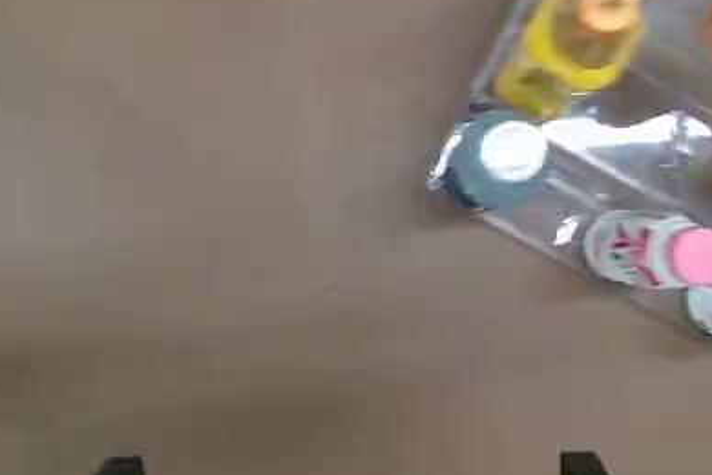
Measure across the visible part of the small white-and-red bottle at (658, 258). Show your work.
Real span ≈ 5.7 cm
Endpoints: (658, 212), (658, 287)
Span in pixels = 287 - 212 = 75 px
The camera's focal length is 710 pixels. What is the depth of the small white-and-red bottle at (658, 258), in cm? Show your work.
Depth = focal length · real span / span in pixels = 710 · 5.7 / 75 = 54.0 cm
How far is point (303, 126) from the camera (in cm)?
67.9
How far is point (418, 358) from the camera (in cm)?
67.5
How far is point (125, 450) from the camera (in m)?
0.679
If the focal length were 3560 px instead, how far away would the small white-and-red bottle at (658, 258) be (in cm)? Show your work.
Depth = focal length · real span / span in pixels = 3560 · 5.7 / 75 = 270.6 cm
